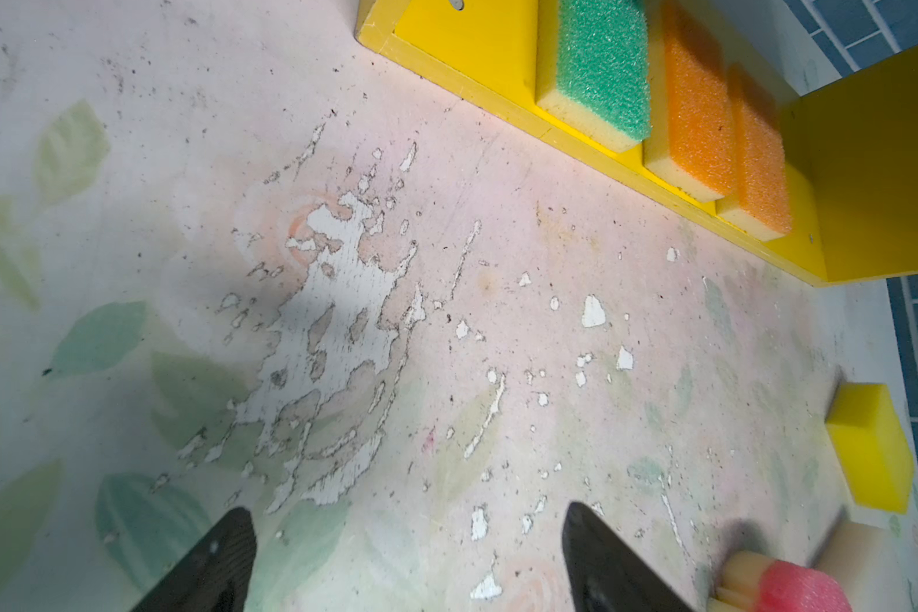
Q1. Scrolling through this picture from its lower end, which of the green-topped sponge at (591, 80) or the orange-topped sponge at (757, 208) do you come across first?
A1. The orange-topped sponge

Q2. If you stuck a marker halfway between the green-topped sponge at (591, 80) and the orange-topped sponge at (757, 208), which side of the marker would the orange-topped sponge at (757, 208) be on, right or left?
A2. Right

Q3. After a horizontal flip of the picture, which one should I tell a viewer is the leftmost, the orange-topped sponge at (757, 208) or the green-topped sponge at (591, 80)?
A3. The orange-topped sponge

